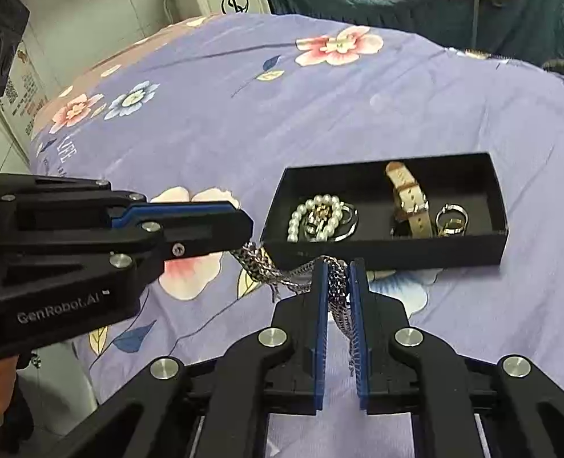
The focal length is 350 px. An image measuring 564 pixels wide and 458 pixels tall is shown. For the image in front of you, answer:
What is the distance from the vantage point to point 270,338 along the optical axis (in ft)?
0.281

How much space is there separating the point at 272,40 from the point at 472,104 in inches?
17.85

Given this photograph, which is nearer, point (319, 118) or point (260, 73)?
point (319, 118)

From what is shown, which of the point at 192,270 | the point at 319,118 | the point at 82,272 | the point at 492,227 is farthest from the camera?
the point at 319,118

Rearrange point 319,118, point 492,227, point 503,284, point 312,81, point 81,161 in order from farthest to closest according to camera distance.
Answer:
point 81,161 → point 312,81 → point 319,118 → point 492,227 → point 503,284

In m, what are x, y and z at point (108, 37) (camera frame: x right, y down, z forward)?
(-1.010, -0.997, 1.568)

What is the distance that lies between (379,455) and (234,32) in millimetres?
868

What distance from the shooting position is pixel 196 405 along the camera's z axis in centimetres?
7.4

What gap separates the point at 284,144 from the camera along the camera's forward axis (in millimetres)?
428

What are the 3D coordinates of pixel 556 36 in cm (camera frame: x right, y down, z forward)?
(75.3, -51.4, 63.8)

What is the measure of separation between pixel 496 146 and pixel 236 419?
0.367m

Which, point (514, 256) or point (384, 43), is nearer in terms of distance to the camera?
point (514, 256)

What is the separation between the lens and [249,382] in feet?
0.235

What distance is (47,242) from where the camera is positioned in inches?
3.67

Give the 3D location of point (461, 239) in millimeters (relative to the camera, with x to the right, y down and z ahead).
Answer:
(127, 11, 228)

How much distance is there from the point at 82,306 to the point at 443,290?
0.242m

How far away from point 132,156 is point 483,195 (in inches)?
19.19

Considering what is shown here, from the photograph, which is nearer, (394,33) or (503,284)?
(503,284)

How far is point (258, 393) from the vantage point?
0.070 meters

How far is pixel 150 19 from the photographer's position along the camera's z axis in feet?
5.278

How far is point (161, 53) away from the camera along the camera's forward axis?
31.81 inches

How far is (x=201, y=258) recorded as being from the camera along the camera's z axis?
1.126ft

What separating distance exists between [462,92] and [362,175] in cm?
21.6
